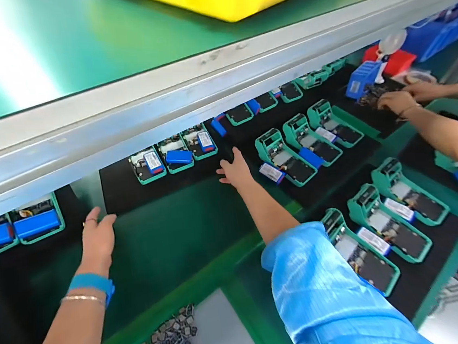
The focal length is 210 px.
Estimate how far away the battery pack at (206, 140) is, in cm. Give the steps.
Opposite edges: (200, 131), (210, 151)
Actual span ≈ 6.5 cm
Apparent span = sqrt((210 - 200)^2 + (151 - 131)^2) = 22 px
Depth = focal length * actual span / apparent span = 210 * 6.5 / 22 = 62.0 cm
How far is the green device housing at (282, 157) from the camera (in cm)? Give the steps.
Opposite edges: (261, 135), (307, 182)
Actual span ≈ 17.8 cm
Apparent span = sqrt((307 - 261)^2 + (182 - 135)^2) = 66 px
Depth = focal length * actual span / apparent span = 210 * 17.8 / 66 = 56.6 cm
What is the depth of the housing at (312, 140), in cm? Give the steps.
Opposite edges: (286, 121), (332, 164)
Actual span ≈ 18.2 cm
Apparent span = sqrt((332 - 286)^2 + (164 - 121)^2) = 63 px
Depth = focal length * actual span / apparent span = 210 * 18.2 / 63 = 60.7 cm
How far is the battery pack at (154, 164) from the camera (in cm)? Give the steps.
Opposite edges: (148, 152), (158, 173)
Actual span ≈ 6.5 cm
Apparent span = sqrt((158 - 148)^2 + (173 - 152)^2) = 23 px
Depth = focal length * actual span / apparent span = 210 * 6.5 / 23 = 59.3 cm
